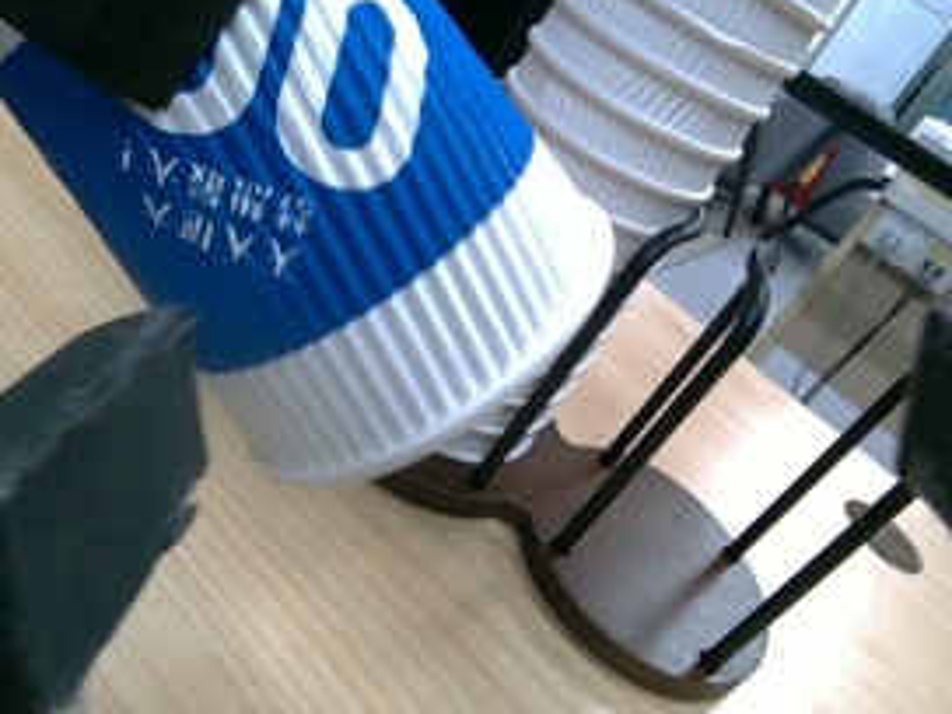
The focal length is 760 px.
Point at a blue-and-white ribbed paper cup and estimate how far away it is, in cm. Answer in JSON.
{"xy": [344, 204], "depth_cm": 9.3}
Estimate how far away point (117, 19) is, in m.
0.075
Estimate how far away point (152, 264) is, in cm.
9.8
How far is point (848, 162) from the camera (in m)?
3.597
